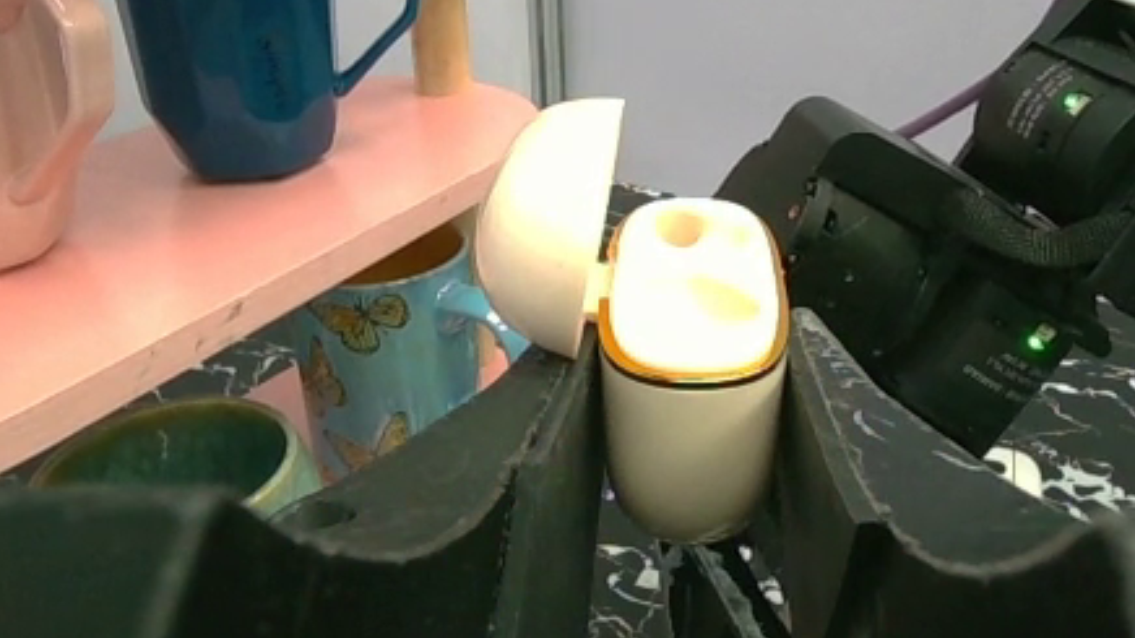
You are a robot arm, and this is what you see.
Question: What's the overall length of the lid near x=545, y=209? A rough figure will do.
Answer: 29 millimetres

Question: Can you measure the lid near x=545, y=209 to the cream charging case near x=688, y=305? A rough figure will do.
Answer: 20 millimetres

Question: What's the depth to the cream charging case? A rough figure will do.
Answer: 117 millimetres

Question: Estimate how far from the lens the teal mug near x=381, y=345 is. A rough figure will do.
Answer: 455 millimetres

